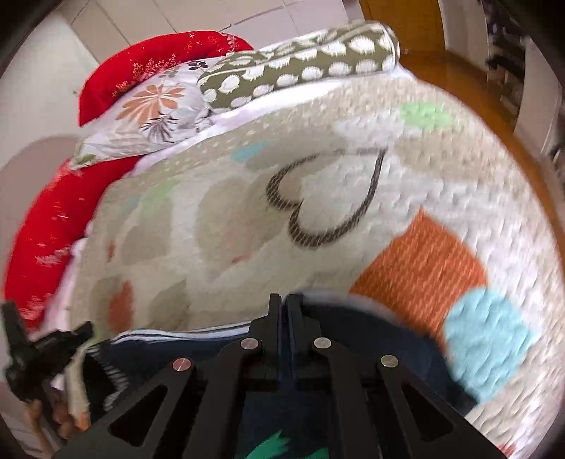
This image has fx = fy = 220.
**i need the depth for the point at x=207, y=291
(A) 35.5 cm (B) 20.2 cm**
B

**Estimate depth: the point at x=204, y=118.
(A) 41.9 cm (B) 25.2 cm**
A

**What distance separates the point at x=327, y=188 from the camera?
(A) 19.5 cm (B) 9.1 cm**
A

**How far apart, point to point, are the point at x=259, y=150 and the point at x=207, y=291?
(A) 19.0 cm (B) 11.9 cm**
A

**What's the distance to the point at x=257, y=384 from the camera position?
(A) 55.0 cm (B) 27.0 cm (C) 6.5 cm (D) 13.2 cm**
C

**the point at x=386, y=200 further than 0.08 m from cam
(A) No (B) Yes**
B

